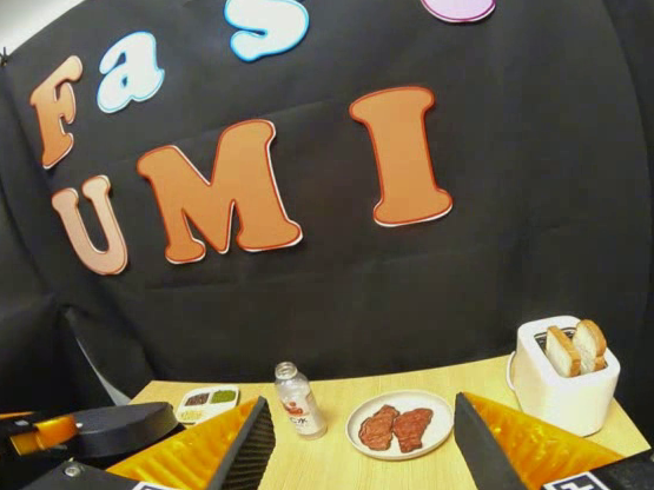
<question>What's the distance to the surface at (433, 350) from the camera position?</question>
<answer>That's 78.3 cm.</answer>
<question>What's the depth to the bottle at (301, 401)?</question>
<answer>Around 59.2 cm.</answer>
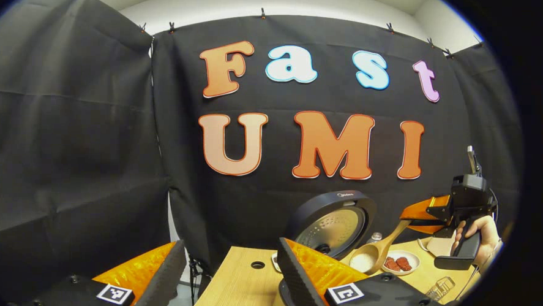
<question>What's the distance to the surface at (302, 203) from the camera position?</question>
<answer>That's 84.5 cm.</answer>
<question>What's the depth to the surface at (320, 22)?</question>
<answer>Around 80.6 cm.</answer>
